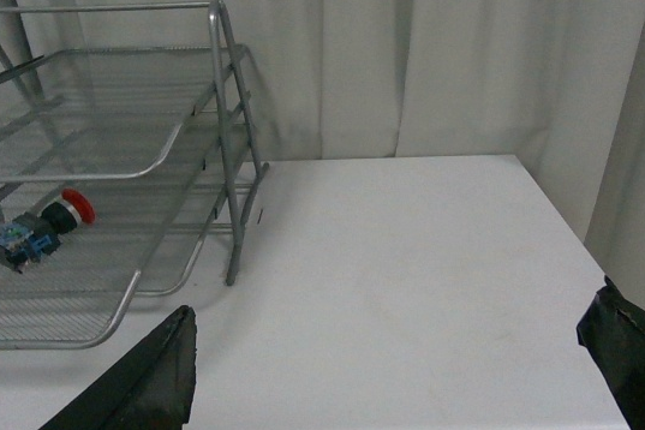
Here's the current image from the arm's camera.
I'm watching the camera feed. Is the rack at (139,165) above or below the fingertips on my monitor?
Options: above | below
above
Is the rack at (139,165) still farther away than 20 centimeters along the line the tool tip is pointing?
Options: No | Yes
Yes
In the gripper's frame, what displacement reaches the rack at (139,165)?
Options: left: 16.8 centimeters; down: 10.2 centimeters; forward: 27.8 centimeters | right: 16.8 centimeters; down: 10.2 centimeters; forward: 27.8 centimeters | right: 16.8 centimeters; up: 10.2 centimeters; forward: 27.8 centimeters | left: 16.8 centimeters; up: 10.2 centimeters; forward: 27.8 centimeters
left: 16.8 centimeters; down: 10.2 centimeters; forward: 27.8 centimeters
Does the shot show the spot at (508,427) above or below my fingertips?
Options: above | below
below
